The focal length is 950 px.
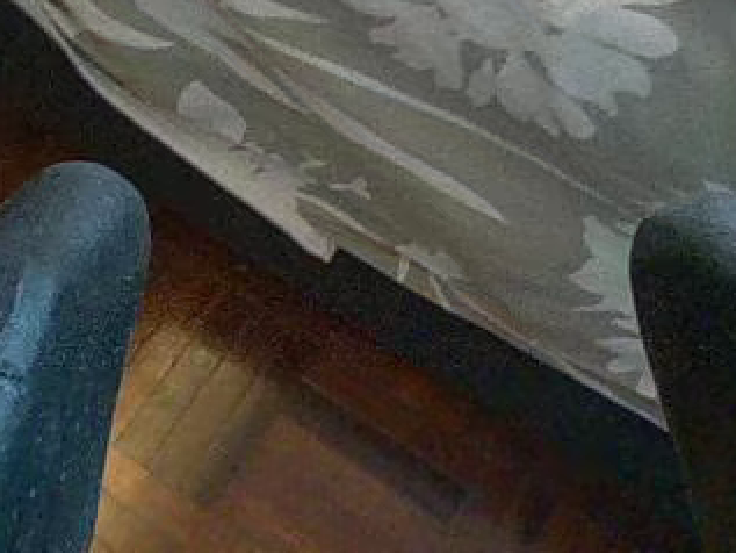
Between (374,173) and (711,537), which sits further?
(374,173)

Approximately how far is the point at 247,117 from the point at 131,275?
1.045 feet

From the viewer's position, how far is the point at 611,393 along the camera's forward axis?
1.393 ft

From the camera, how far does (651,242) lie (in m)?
0.102

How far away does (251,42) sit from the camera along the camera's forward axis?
34.9 cm

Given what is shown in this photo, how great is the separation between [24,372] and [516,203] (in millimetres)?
290

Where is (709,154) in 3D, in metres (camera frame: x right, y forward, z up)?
(0.099, 0.275, 0.036)

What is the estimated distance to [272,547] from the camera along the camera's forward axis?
1.921 feet

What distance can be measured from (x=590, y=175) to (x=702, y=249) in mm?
225

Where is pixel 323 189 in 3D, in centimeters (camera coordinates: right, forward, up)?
(-2.0, 41.8, 3.9)

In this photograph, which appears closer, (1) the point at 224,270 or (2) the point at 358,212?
(2) the point at 358,212

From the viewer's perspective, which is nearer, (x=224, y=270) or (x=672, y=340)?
(x=672, y=340)

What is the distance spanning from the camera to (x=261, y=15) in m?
0.329

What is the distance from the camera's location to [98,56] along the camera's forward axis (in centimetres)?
42.0

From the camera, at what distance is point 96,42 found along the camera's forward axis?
41.1 cm

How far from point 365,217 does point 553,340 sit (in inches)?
3.78

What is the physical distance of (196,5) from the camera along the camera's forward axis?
35.6 cm

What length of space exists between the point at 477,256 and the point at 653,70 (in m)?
0.133

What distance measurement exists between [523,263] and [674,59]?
12.8cm

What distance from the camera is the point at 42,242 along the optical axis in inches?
3.10

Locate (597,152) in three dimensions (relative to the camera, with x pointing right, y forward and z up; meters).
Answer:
(0.072, 0.298, 0.039)

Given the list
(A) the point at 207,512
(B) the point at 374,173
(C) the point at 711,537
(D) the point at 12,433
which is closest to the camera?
(D) the point at 12,433

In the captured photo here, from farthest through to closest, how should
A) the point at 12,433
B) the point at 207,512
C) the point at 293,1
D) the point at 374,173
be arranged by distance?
1. the point at 207,512
2. the point at 374,173
3. the point at 293,1
4. the point at 12,433
